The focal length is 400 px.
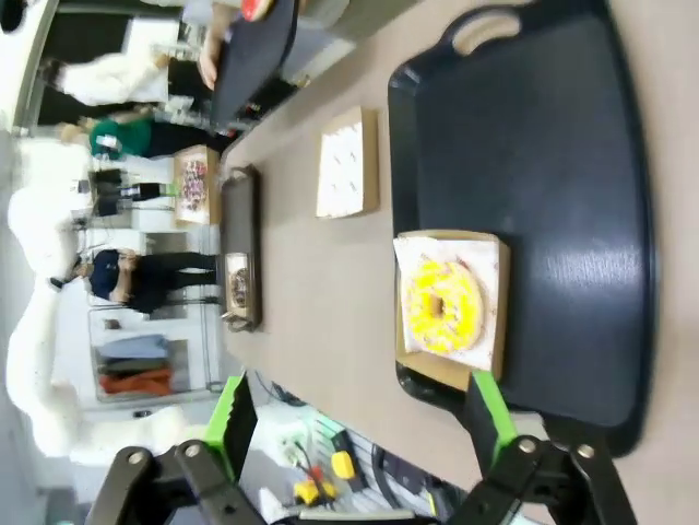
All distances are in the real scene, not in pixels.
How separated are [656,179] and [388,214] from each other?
32.5 centimetres

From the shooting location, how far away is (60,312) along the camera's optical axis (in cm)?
317.1

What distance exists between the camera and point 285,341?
2.506 ft

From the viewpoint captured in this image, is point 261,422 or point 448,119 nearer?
point 448,119

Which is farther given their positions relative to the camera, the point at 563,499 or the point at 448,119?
the point at 448,119

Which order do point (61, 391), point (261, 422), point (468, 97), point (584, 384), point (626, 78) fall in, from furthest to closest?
point (261, 422) > point (61, 391) > point (468, 97) > point (584, 384) > point (626, 78)

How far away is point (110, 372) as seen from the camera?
132.40 inches

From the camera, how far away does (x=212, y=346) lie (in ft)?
13.611

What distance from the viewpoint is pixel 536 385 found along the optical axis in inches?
12.80

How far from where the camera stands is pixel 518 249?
13.39 inches

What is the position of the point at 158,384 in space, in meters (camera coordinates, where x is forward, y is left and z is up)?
(3.586, 1.990, -1.147)

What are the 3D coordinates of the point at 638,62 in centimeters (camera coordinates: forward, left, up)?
(22.6, -22.6, 16.6)

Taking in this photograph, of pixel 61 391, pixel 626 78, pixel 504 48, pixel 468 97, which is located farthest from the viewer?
pixel 61 391

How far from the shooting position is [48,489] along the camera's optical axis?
9.391ft

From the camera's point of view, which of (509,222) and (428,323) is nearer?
(509,222)

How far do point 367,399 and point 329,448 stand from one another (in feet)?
1.479

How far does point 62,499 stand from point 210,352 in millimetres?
2534

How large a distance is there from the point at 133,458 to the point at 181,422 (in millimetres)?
943

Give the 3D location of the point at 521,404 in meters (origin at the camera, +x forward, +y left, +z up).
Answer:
(0.338, -0.157, -0.125)

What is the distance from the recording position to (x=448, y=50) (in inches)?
14.86

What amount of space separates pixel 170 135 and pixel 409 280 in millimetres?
2627

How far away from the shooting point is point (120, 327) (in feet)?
11.651

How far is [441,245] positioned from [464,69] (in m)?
0.194
